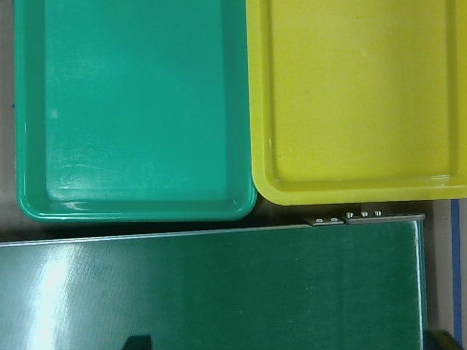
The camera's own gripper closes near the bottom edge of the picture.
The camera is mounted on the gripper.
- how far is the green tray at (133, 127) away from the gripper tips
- Approx. 15.1 inches
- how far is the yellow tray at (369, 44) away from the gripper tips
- Approx. 16.6 inches
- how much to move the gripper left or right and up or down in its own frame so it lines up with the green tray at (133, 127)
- 5.7 inches left / 3.5 inches up
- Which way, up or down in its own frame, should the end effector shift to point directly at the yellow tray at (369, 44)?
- Up
